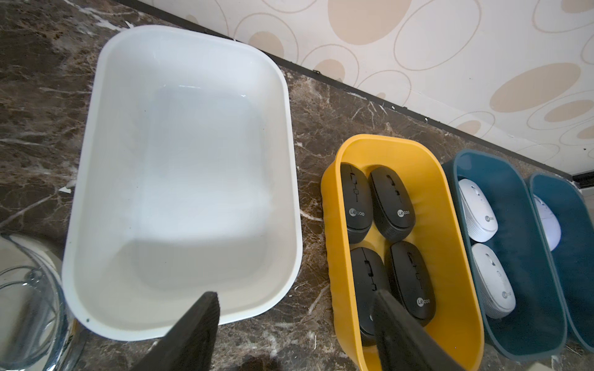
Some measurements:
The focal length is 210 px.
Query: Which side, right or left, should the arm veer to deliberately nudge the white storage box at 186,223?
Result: left
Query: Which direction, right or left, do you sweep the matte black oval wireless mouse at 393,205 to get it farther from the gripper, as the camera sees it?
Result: right
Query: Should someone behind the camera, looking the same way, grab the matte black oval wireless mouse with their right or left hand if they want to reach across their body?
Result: left
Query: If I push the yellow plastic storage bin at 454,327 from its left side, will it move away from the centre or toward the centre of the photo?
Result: away from the centre
